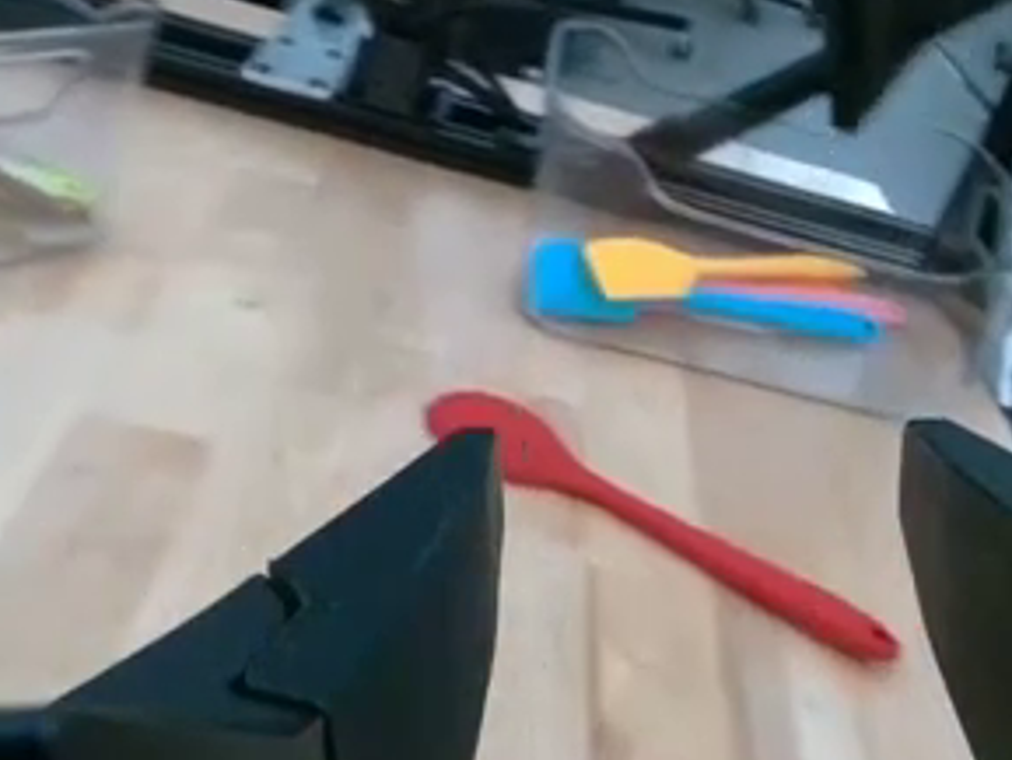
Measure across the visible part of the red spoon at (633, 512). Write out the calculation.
Real size ≈ 19.5 cm
Endpoints: (441, 399), (885, 661)
Size in pixels = sqrt((885 - 441)^2 + (661 - 399)^2) = 516 px
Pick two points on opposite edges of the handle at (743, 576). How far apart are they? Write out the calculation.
Real size ≈ 12.8 cm
Endpoints: (579, 494), (896, 653)
Size in pixels = sqrt((896 - 579)^2 + (653 - 494)^2) = 355 px
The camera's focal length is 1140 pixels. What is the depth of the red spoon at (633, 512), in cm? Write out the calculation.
Depth = focal length * real size / size in pixels = 1140 * 19.5 / 516 = 43.1 cm
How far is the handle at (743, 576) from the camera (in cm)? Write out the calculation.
Depth = focal length * real size / size in pixels = 1140 * 12.8 / 355 = 41.1 cm
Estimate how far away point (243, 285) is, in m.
0.493
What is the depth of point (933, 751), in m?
0.376
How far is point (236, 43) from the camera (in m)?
0.678
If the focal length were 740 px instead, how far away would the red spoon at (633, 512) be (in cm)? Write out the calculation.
Depth = focal length * real size / size in pixels = 740 * 19.5 / 516 = 28.0 cm
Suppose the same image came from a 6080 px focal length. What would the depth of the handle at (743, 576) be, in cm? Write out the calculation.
Depth = focal length * real size / size in pixels = 6080 * 12.8 / 355 = 219.2 cm
